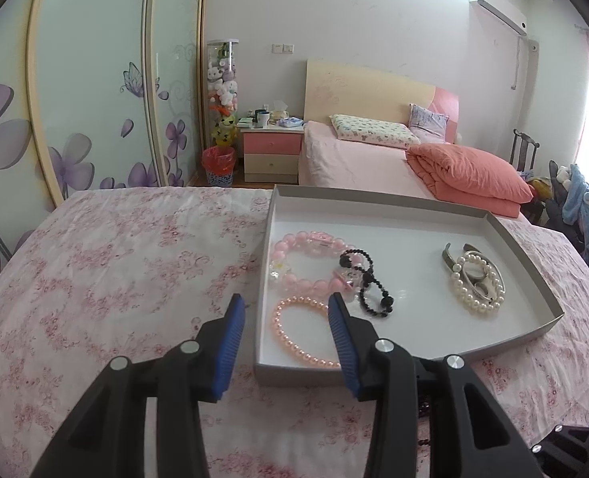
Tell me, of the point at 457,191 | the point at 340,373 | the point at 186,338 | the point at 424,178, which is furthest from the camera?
the point at 424,178

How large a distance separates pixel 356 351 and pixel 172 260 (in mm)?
197

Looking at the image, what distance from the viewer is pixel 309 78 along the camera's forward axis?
5.457 ft

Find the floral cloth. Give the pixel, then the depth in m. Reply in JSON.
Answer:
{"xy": [108, 268], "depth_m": 0.196}

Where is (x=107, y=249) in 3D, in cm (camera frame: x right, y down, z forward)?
(-20.9, 1.1, 21.7)

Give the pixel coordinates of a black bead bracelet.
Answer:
(368,284)

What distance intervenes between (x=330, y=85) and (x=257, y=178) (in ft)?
3.222

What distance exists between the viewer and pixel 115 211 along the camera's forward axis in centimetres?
27.6

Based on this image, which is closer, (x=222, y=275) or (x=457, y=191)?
(x=222, y=275)

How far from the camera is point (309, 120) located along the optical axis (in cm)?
188.0

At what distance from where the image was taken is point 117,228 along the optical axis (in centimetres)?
24.6

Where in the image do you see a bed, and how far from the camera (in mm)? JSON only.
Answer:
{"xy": [408, 159], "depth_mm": 1367}

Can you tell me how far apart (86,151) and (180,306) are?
94.4cm

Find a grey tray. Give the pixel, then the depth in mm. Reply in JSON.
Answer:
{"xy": [408, 209], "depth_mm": 289}

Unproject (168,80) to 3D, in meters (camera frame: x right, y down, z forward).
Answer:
(-0.779, -0.999, 1.154)

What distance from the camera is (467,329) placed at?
171mm

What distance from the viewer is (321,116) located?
1.851 m

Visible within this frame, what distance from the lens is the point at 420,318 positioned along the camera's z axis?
0.182 metres

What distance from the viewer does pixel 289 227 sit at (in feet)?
0.868

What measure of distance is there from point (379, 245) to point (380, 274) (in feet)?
0.142

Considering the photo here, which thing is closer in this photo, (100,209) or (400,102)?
(100,209)
